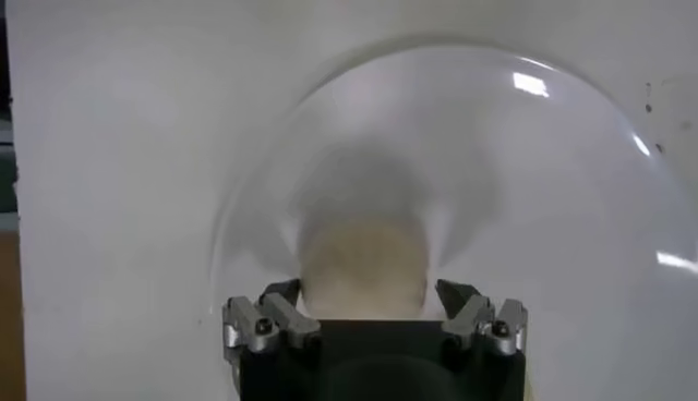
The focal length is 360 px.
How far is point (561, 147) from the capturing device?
0.769 ft

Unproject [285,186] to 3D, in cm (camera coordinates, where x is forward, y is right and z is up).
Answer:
(22.9, -4.3, 1.0)

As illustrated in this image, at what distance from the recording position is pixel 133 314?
237 mm

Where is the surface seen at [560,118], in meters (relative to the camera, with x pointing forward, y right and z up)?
(0.229, 0.134, 0.054)

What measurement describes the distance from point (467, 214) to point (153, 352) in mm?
231

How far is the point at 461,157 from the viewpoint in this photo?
238mm

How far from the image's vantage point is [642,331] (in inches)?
9.35

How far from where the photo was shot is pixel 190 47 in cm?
24.5

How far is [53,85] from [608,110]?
36.6 cm

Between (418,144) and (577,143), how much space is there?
4.11 inches

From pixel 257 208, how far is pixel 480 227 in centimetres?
14.9

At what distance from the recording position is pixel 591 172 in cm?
23.5

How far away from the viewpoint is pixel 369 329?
158 mm

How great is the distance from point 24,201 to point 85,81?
9.0cm

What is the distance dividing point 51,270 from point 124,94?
0.128 m

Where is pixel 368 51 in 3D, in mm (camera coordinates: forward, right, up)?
(249, 11, 105)

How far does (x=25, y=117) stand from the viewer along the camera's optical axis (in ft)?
0.787

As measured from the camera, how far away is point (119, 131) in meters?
0.241
